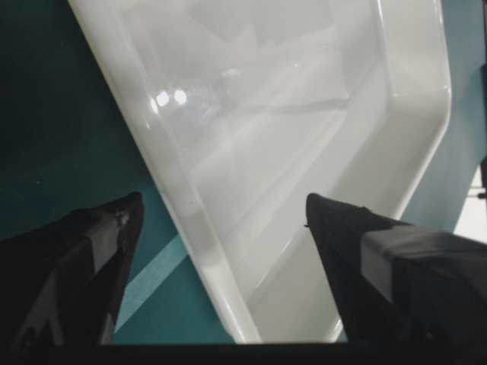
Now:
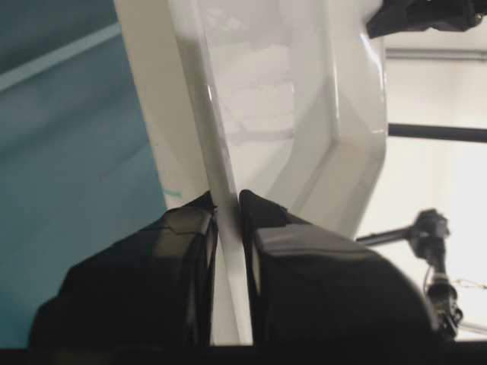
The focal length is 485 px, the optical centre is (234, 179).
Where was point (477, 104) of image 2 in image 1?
out of view
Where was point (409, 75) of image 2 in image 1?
out of view
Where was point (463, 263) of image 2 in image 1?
out of view
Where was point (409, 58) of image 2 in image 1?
out of view
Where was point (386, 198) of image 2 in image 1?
out of view
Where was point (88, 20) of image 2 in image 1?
out of view
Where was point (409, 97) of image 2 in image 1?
out of view
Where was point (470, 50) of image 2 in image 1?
out of view
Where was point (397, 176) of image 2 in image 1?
out of view
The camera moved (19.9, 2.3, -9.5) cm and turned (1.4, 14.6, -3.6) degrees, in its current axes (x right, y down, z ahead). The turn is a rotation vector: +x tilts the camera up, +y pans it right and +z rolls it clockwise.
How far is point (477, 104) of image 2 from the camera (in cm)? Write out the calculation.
Match in image 1: out of view, so can't triangulate
Depth: about 115.2 cm
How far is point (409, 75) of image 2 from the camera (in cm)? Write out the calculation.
Match in image 1: out of view, so can't triangulate
Depth: about 118.7 cm
